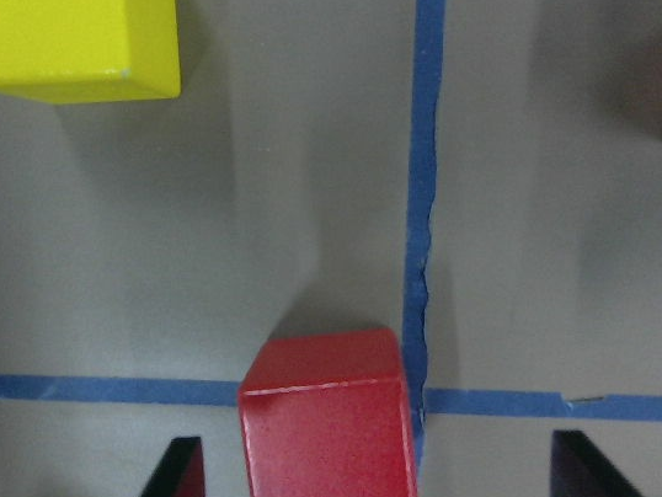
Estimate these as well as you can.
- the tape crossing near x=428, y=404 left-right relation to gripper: Right.
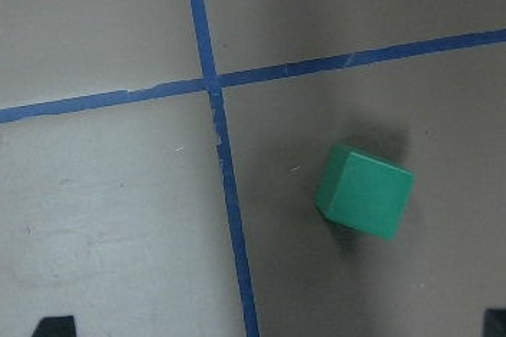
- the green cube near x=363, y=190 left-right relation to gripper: Right.
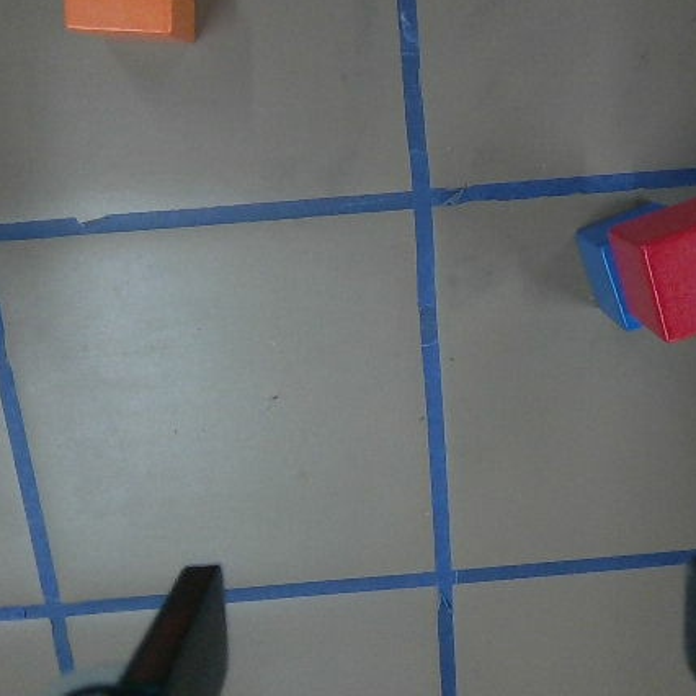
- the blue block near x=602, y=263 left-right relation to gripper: Right.
